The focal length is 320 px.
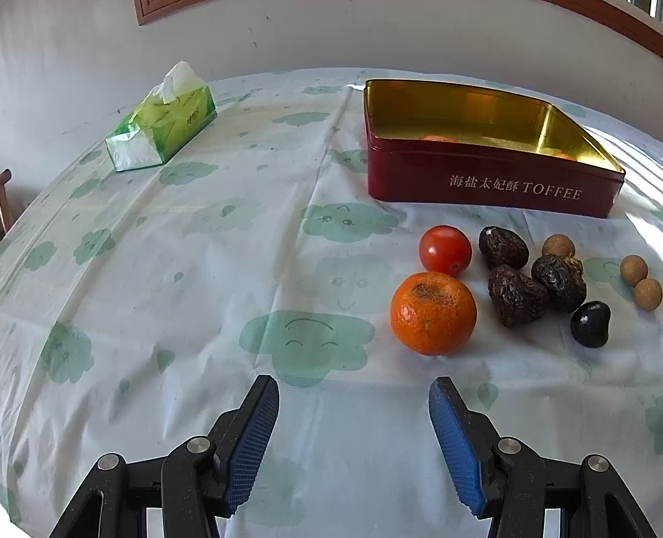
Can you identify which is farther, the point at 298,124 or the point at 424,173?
the point at 298,124

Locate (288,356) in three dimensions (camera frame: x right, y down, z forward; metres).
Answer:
(-0.022, 0.044, 0.157)

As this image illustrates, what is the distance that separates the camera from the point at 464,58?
1.839 ft

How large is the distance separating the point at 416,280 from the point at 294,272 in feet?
0.256

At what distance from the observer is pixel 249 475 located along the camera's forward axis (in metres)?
0.076

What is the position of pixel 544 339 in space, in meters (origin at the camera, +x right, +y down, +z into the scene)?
(0.118, 0.037, 0.148)

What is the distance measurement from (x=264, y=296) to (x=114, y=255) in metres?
0.155

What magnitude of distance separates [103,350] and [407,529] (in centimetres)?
20.1

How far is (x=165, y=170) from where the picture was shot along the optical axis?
0.314 m

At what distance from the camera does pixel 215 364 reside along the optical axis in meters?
0.157

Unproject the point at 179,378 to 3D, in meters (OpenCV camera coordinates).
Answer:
(-0.082, 0.057, 0.153)

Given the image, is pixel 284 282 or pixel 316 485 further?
pixel 284 282

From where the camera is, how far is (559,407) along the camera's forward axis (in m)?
0.121

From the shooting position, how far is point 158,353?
0.539 ft

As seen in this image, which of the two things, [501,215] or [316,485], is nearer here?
[316,485]

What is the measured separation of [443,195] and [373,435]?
0.177 m

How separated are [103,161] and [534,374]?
57.1 cm

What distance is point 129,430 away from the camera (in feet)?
0.434

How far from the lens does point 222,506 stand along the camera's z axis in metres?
0.058

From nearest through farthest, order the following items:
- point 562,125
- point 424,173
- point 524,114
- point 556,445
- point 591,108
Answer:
point 556,445, point 424,173, point 562,125, point 524,114, point 591,108

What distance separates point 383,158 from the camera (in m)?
0.213

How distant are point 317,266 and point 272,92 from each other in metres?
0.407

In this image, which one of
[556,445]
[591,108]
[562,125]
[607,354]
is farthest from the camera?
[591,108]
